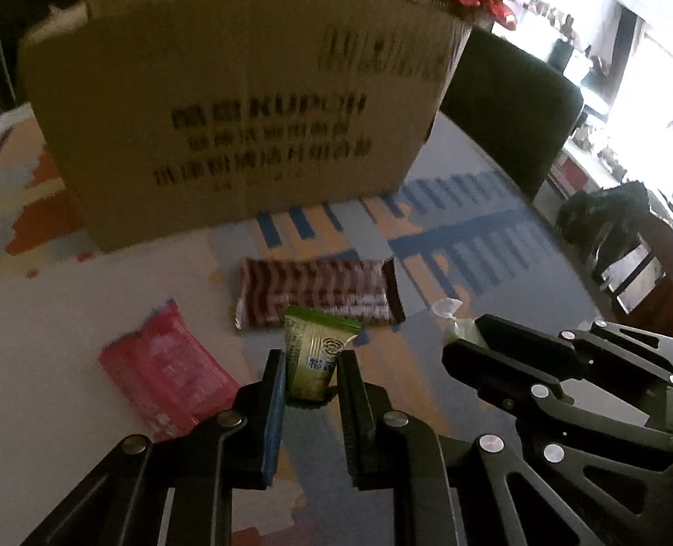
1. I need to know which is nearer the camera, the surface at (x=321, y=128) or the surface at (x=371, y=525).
The nearer one is the surface at (x=371, y=525).
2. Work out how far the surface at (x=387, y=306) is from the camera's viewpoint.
I'd estimate 0.186 metres.
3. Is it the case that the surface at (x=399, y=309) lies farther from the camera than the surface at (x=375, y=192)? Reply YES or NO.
NO
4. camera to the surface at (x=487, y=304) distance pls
That's 0.210 metres.
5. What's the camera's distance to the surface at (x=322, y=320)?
Estimated at 0.126 metres.
